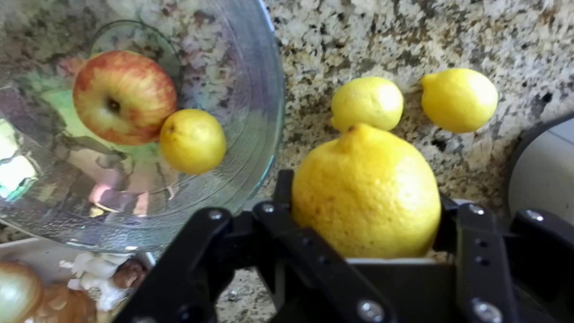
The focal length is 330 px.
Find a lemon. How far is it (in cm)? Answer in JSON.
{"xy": [365, 201], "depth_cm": 11.5}
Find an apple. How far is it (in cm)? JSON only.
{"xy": [123, 96], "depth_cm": 26.3}
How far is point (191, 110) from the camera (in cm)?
28.0
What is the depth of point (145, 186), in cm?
36.3
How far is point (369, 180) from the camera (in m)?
0.117
